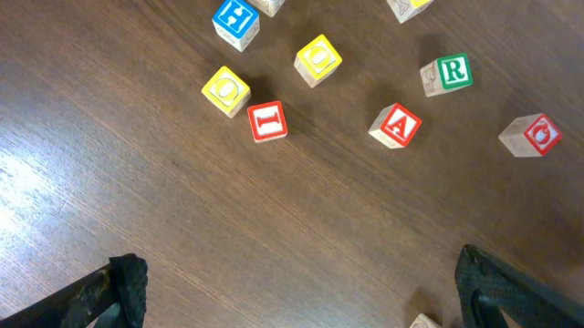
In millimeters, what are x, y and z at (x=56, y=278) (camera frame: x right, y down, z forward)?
(-220, 106, 272)

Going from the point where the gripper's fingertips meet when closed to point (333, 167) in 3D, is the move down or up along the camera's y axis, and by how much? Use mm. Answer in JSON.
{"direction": "up", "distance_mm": 31}

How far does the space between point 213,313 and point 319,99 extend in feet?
0.762

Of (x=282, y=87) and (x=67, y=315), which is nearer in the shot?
(x=67, y=315)

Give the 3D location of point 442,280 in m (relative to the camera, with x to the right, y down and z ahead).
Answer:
(0.153, 0.119, 0.302)

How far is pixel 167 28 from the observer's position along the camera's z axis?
27.9cm

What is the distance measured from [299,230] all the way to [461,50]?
0.814ft

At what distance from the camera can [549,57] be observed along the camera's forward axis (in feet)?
1.025

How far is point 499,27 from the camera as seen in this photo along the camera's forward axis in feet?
1.009

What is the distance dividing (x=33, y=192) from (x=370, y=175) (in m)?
0.319

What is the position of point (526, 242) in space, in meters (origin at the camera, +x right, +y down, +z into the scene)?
(0.246, 0.083, 0.309)

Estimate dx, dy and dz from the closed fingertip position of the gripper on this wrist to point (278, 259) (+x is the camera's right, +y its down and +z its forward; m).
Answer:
(-0.013, 0.059, 0.194)

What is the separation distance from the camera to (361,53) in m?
0.296

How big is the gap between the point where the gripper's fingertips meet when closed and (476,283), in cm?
5.3

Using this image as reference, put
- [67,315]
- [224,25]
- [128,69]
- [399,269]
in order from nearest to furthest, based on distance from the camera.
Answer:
[67,315] → [224,25] → [128,69] → [399,269]

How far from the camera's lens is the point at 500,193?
1.009 ft

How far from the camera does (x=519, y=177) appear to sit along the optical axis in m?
0.309

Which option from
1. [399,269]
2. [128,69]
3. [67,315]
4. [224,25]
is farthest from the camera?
[399,269]

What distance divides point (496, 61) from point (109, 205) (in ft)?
1.357

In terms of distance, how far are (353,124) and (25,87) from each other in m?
0.309

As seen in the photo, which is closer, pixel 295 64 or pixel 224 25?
pixel 224 25

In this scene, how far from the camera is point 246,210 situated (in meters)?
0.286

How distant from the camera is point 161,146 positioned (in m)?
0.279

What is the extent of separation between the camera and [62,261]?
0.273m

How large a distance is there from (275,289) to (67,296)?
0.798 feet

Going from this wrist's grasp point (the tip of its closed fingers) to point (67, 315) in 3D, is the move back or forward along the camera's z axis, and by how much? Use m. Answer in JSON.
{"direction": "back", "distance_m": 0.033}

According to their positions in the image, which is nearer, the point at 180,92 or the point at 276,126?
the point at 276,126
